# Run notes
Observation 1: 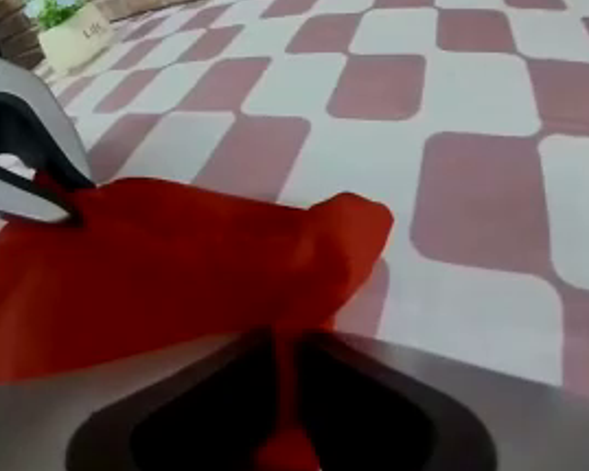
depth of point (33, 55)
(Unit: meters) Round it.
0.73
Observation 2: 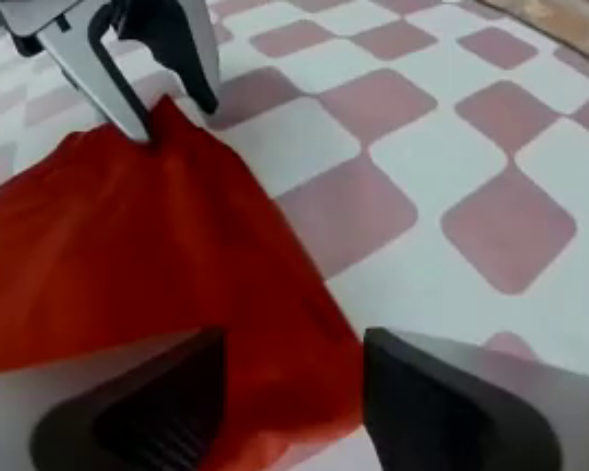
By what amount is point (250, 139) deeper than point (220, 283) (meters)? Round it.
0.08
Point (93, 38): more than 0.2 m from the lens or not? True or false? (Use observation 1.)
True
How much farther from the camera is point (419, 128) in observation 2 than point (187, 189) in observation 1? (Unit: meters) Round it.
0.06
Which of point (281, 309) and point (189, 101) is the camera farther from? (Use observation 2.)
point (189, 101)
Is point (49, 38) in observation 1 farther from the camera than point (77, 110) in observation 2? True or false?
True
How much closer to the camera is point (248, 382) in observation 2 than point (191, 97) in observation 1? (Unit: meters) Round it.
0.13
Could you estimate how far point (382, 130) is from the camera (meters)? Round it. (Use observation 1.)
0.19
